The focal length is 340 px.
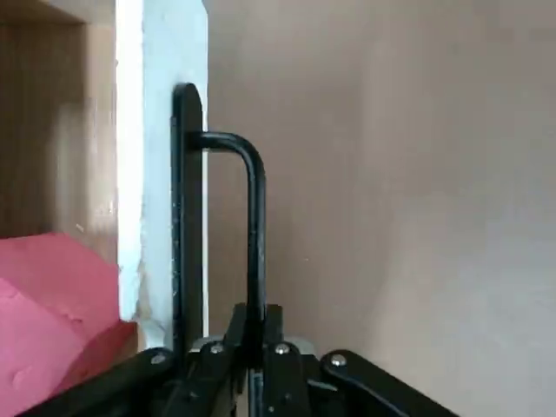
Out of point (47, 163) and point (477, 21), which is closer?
point (47, 163)

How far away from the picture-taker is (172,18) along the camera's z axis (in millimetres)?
146

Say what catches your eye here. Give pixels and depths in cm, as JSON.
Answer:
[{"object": "red bag", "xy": [61, 313], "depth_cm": 14.4}, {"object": "smooth black bar handle", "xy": [255, 218], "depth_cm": 13.7}]

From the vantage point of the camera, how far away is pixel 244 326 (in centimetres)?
13.0

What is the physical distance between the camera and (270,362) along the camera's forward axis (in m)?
0.10

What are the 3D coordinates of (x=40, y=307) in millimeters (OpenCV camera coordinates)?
(-101, 40, 141)

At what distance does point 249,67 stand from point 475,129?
0.685ft

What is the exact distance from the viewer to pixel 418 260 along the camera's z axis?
0.978 ft

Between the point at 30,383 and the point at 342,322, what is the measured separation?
23.3 centimetres

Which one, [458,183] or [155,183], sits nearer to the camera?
[155,183]

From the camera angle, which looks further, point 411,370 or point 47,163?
point 411,370

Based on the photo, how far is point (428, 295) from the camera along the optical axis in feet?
0.98

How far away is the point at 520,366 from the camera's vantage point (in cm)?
29.8

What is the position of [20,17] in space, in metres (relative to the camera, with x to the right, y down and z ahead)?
(-0.191, -0.144, 0.247)

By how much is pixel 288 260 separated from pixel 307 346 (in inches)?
7.07

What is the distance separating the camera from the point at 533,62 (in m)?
0.30

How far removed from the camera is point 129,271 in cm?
12.7

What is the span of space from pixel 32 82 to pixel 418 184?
319 millimetres
